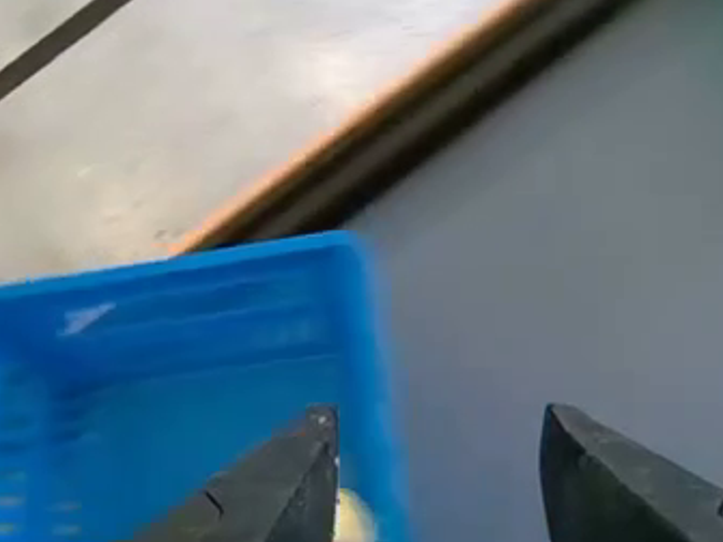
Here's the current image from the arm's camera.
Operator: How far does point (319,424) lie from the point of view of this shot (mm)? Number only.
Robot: 93
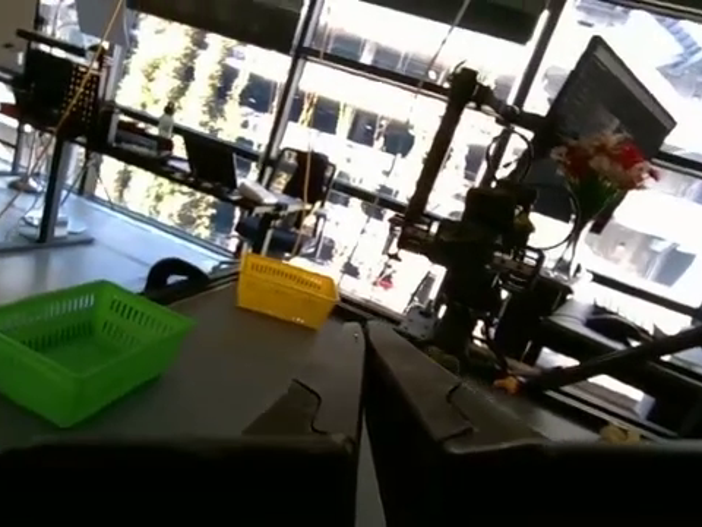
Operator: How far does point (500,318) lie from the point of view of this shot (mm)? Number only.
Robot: 1111
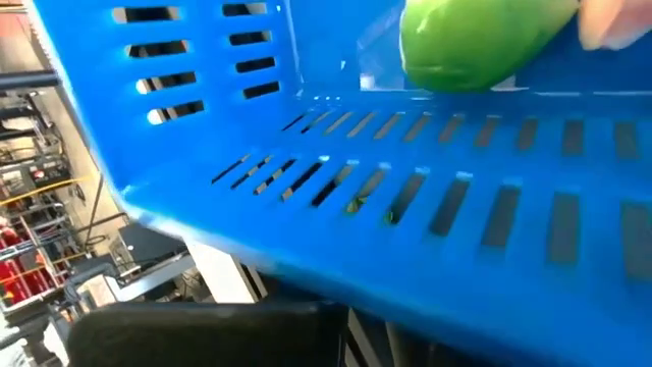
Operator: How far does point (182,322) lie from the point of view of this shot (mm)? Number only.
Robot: 34
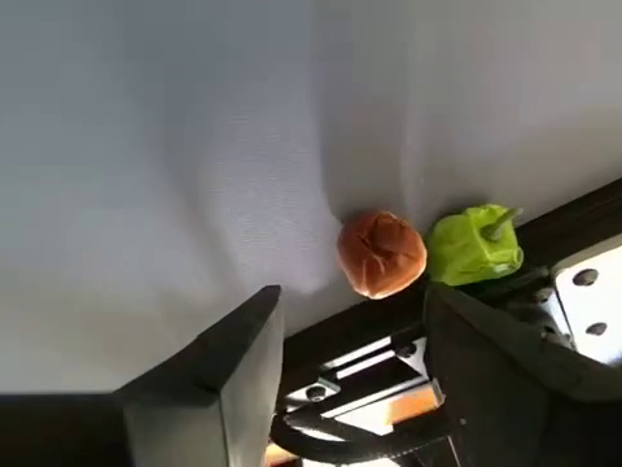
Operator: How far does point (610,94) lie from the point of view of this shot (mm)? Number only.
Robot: 127
